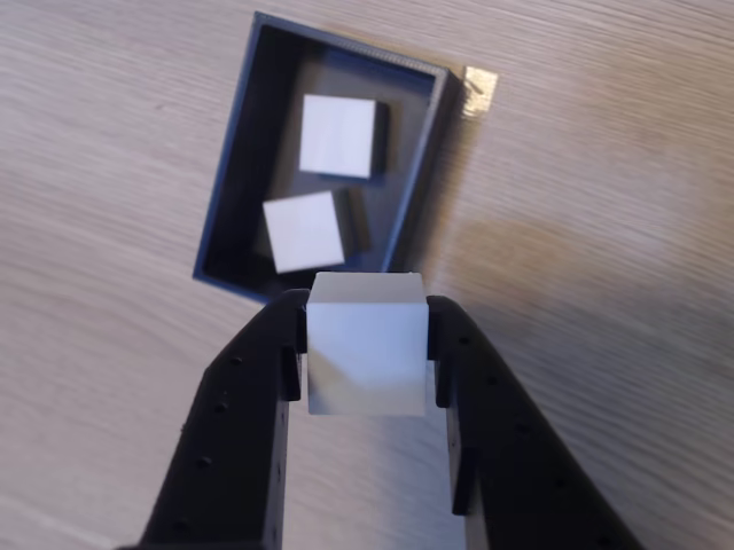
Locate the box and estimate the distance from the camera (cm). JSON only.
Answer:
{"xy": [229, 195], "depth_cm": 17.3}

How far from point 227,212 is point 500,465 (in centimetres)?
12.9

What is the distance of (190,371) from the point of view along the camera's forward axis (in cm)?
20.3

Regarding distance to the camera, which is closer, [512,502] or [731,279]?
[512,502]

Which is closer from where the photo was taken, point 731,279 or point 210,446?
point 210,446

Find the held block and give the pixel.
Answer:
[364, 345]

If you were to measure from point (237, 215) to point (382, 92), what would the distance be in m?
0.07

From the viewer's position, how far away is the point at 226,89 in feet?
0.61

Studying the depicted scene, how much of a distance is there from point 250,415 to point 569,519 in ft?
0.18

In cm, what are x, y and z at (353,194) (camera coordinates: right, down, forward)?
(-0.1, -2.3, 18.1)

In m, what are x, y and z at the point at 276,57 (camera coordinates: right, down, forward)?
(-0.027, -0.069, 0.167)

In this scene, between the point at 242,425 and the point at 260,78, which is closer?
the point at 242,425

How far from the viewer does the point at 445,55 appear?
0.554 feet

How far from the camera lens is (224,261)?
0.18 m

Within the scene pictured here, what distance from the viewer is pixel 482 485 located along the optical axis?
0.07 meters

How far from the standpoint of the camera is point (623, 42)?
15.3 cm

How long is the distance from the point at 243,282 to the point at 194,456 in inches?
4.09

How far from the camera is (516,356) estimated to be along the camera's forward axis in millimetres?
181

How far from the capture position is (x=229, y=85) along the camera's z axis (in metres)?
0.18
